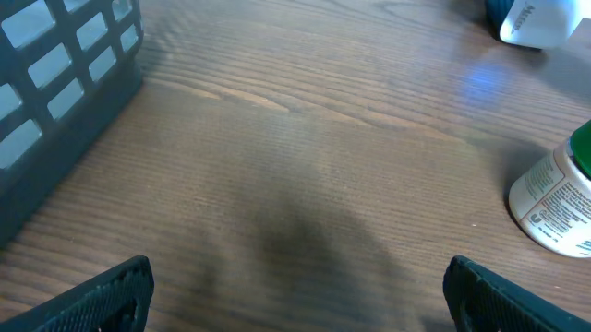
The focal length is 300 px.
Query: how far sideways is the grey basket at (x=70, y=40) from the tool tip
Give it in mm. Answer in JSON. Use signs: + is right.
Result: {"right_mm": -120}
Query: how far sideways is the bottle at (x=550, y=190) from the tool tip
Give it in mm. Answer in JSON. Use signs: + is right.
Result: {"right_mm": 165}
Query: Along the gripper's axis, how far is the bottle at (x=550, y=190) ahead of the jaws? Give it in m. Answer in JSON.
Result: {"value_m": 0.10}
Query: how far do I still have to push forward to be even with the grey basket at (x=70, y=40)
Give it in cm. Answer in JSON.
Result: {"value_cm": 10}
